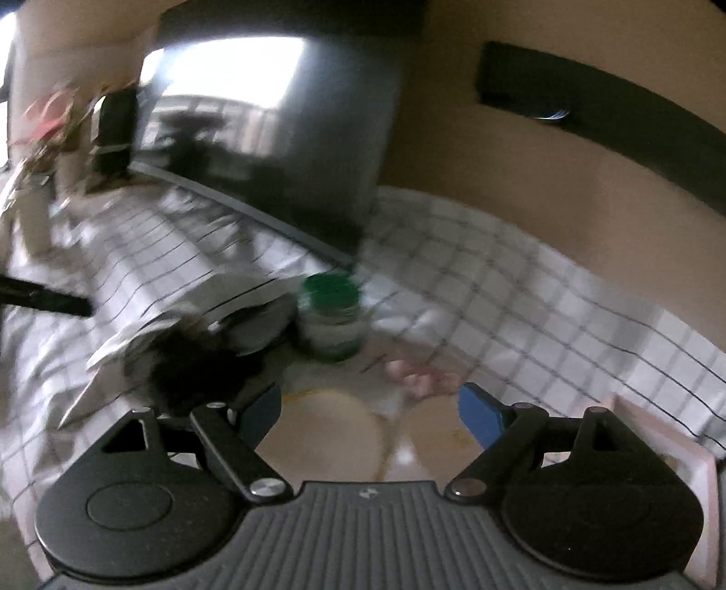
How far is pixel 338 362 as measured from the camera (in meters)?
0.355

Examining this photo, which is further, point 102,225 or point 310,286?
point 102,225

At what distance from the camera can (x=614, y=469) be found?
0.162 ft

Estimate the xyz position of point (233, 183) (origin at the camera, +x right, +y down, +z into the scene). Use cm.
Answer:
(-18.8, -16.3, 44.0)

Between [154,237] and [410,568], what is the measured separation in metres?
0.539

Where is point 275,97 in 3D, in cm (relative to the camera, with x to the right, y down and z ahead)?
(-10.9, -24.8, 35.5)

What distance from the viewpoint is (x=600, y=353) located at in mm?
320

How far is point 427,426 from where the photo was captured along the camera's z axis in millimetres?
197

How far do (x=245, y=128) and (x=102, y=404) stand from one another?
38.7cm

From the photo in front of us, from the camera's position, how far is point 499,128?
0.334m

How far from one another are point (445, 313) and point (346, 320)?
0.415ft

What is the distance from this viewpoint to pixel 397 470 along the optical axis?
194 millimetres

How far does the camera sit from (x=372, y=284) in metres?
0.431

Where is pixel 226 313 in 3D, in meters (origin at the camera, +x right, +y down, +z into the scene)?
(-0.169, 0.022, 0.389)

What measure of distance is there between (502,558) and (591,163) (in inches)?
15.13

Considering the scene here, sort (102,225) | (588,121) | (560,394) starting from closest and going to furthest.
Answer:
(588,121) → (560,394) → (102,225)

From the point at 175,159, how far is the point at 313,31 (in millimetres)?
368

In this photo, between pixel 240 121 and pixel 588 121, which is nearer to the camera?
pixel 588 121

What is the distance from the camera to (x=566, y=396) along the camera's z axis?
1.092ft

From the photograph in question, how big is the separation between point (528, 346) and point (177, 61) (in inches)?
29.89

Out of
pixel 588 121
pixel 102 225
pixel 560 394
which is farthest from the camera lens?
pixel 102 225

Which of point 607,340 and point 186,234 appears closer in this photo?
point 607,340

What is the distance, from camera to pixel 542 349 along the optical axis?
0.351 m
